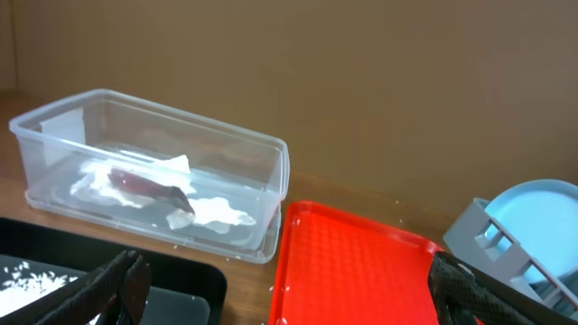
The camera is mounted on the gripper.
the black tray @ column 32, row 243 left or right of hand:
Left
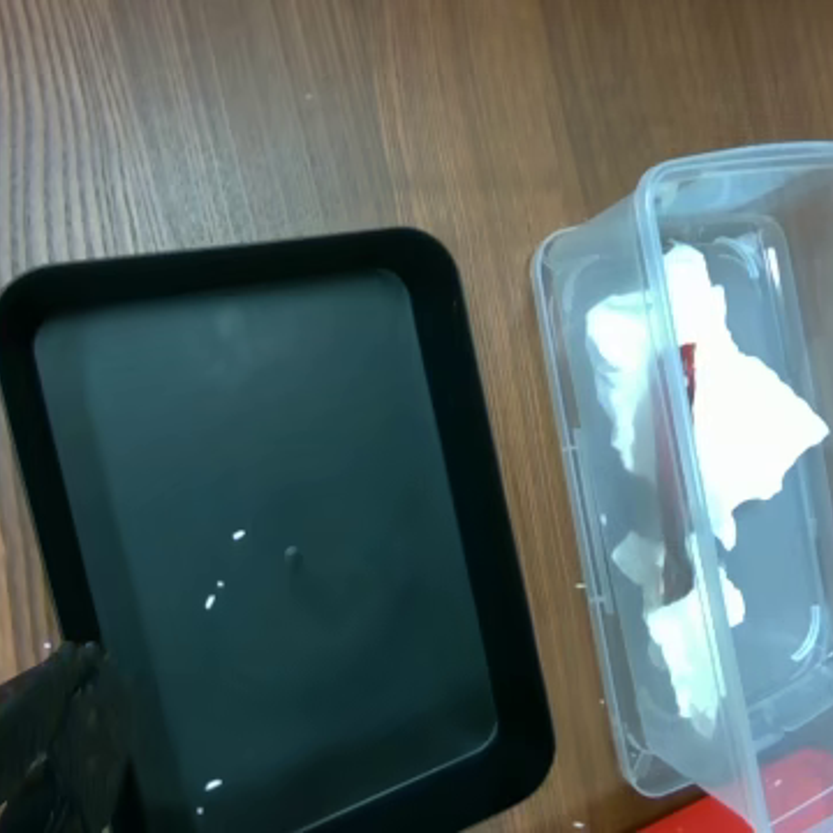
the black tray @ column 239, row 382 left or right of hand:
Left
